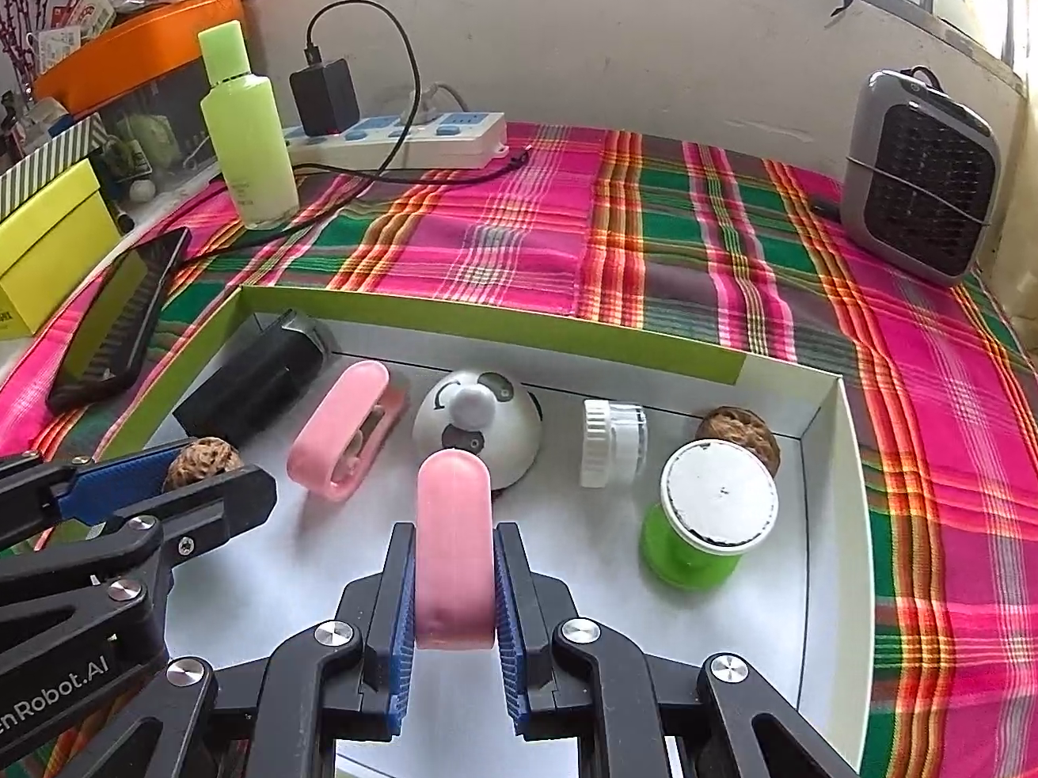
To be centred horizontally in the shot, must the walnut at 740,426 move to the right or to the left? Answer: Left.
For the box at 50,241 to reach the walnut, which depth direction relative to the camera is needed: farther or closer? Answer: Closer.
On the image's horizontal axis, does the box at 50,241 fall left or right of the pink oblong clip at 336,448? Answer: Left.
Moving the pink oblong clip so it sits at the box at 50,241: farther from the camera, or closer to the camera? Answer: Farther.
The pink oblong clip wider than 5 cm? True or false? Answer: False.
